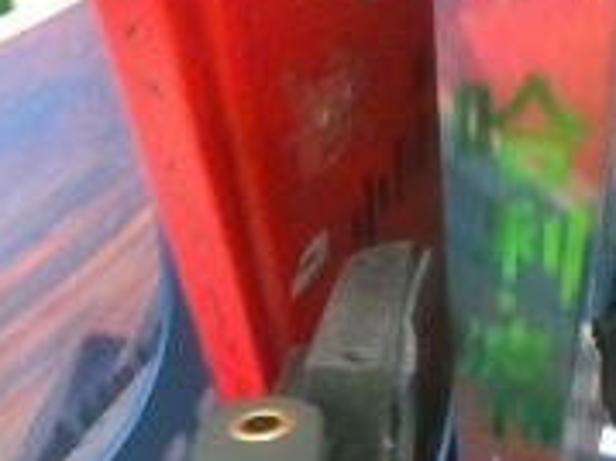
the red book at (235, 98) depth value (centimetres): 9.6
estimated depth of the thin book at (528, 235) (centimetres): 7.0
measured distance the red book at (235, 98) to the thin book at (528, 235) (centimetres): 4.3
how much farther pixel (170, 338) is than pixel (235, 67) (centimetres): 11.8
depth of pixel (469, 459) (centimetres): 9.0
more distant: pixel (301, 8) or pixel (369, 170): pixel (369, 170)
